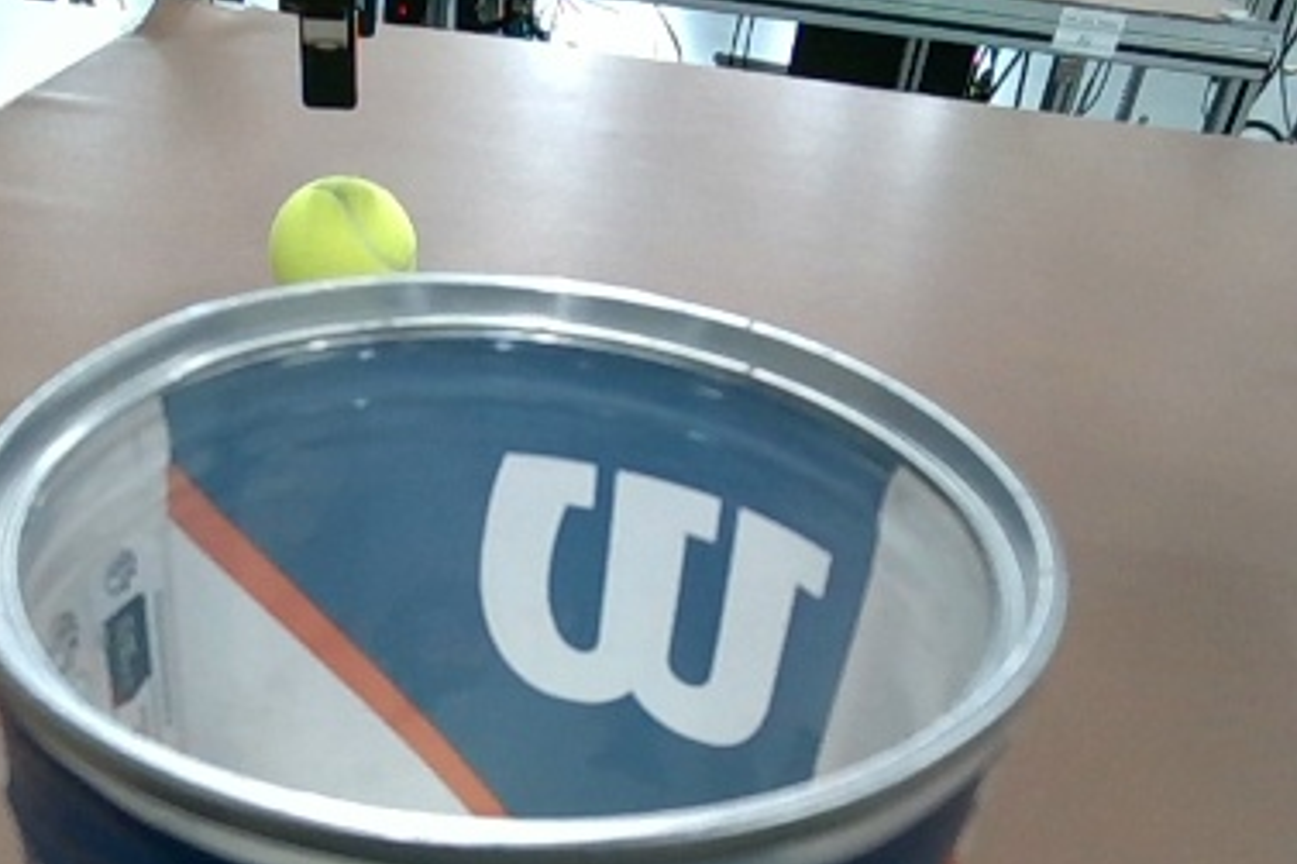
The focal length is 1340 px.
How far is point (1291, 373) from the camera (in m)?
0.681
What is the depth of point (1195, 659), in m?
0.455
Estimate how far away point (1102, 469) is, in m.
0.569
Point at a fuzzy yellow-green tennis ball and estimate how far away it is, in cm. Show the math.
Position in the image: (342, 228)
Opposite edges: (271, 233), (412, 220)
Span in the image = sqrt((412 - 271)^2 + (233 - 220)^2) = 142 px
Physical span: about 6.0 cm
Depth = focal length * physical span / span in the image = 1340 * 6.0 / 142 = 56.6 cm
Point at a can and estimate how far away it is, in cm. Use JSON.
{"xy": [510, 669], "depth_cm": 14.4}
